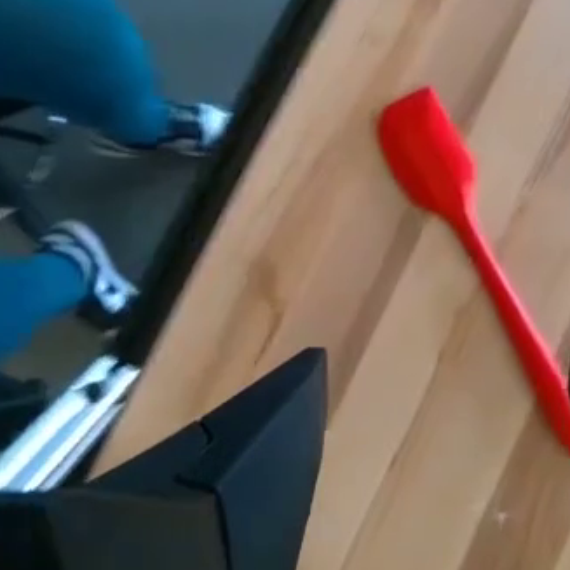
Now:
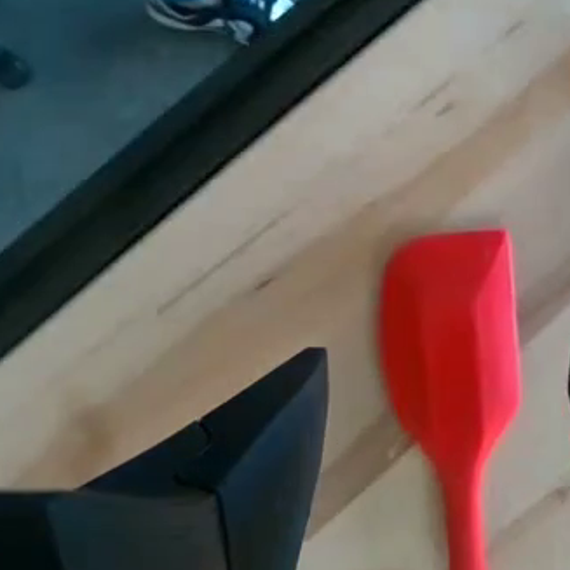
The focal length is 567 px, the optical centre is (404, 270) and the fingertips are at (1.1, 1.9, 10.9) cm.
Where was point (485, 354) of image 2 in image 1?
[445, 152]
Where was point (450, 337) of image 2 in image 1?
[424, 150]
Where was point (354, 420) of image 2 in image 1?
[393, 215]
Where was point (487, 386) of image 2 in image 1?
[453, 164]
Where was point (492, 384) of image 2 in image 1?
[456, 162]
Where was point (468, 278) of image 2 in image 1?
[420, 117]
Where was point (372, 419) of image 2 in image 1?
[403, 210]
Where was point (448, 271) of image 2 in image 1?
[409, 118]
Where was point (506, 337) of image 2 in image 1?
[452, 138]
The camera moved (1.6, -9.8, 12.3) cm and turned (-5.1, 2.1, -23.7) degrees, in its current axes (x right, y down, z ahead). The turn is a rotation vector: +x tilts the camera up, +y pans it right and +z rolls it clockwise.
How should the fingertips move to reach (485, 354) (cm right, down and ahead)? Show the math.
Same point in image 1: (445, 152)
Lens distortion: small
Without the rotation = (445, 152) rotated by (5.1, -2.1, 23.7) degrees = (480, 123)
Shift in y = 123 - 354 = -231 px
Pixels from centre = 123 - 270 = -147 px
Depth = (focal length × move down - pixels from centre × move ahead) / shift = (567 × (-9.8) - (-147) × 12.3) / (-231) = (-5556.6 - (-1808.1)) / (-231) = -3748.5 / (-231) = 16.2 cm
Right of the camera = (x - centre x) × depth / focal length = (485 - 404) × 16.2 / 567 = 2.3 cm
Down from the camera = (y - centre y) × depth / focal length = (354 - 270) × 16.2 / 567 = 2.4 cm
From the fingertips = (right, down, depth) - fingertips = (2.3, 2.4, 16.2) - (1.1, 1.9, 10.9) = (1.2, 0.5, 5.3) cm
Would the fingertips close on that exact spot? no
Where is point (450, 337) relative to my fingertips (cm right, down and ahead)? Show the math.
Same point in image 1: (424, 150)
Lens distortion: small
Without the rotation = (424, 150) rotated by (5.1, -2.1, 23.7) degrees = (462, 112)
Shift in y = 112 - 337 = -225 px
Pixels from centre = 112 - 270 = -158 px
Depth = (focal length × move down - pixels from centre × move ahead) / shift = (567 × (-9.8) - (-158) × 12.3) / (-225) = (-5556.6 - (-1943.4)) / (-225) = -3613.2 / (-225) = 16.1 cm
Right of the camera = (x - centre x) × depth / focal length = (450 - 404) × 16.1 / 567 = 1.3 cm
Down from the camera = (y - centre y) × depth / focal length = (337 - 270) × 16.1 / 567 = 1.9 cm
From the fingertips = (right, down, depth) - fingertips = (1.3, 1.9, 16.1) - (1.1, 1.9, 10.9) = (0.2, 0.0, 5.2) cm
Would the fingertips close on that exact spot? no
